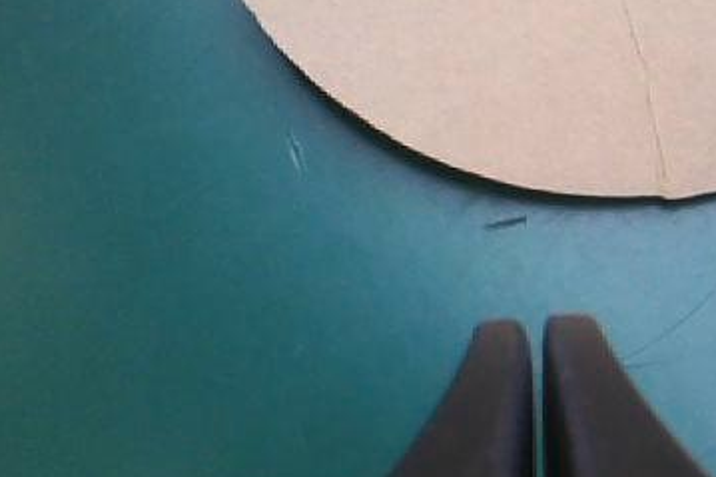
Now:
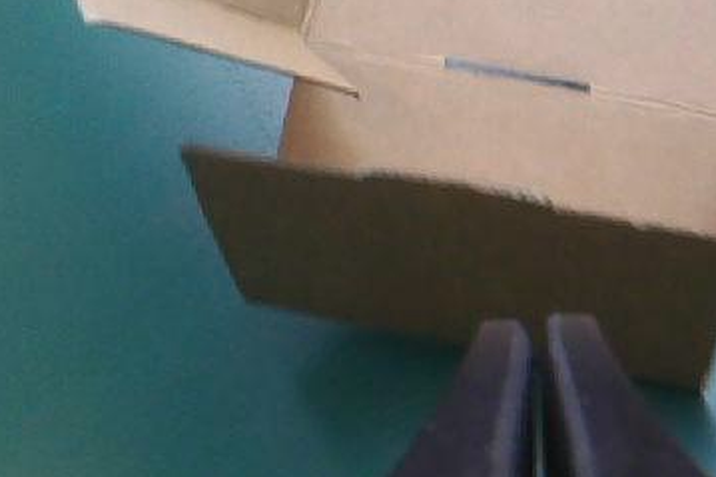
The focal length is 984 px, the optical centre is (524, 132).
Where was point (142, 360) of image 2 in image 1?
out of view
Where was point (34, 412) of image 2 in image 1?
out of view
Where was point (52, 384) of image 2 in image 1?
out of view
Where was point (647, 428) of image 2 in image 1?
on the gripper
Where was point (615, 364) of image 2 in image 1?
on the gripper
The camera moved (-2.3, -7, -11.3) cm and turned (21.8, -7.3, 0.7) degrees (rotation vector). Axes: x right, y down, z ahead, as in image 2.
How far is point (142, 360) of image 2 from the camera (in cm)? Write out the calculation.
Same point in image 1: out of view, so can't triangulate
Depth ≈ 41.4 cm
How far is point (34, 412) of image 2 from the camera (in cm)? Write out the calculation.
Same point in image 1: out of view, so can't triangulate
Depth ≈ 40.7 cm
